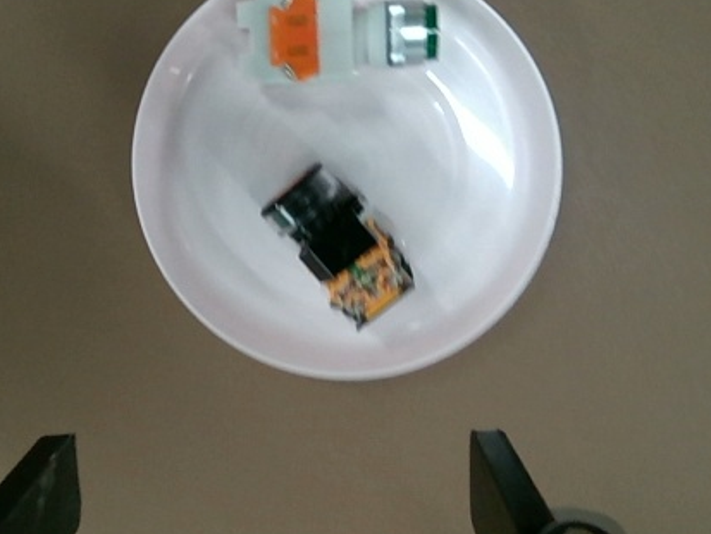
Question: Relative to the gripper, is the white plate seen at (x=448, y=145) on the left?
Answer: No

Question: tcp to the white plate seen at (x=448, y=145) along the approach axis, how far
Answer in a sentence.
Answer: In the gripper's forward direction, the gap from the tips to the white plate seen at (x=448, y=145) measures 13.7 cm.

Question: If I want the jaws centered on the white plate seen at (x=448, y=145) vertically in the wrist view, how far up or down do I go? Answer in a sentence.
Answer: In the gripper frame, the vertical correction needed to align with the white plate seen at (x=448, y=145) is 6.9 cm up.

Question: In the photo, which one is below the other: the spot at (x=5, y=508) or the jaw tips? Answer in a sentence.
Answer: The spot at (x=5, y=508) appears below the jaw tips in the photo.

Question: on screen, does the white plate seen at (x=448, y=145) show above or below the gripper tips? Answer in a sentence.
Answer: In the photo, the white plate seen at (x=448, y=145) is above the gripper tips.

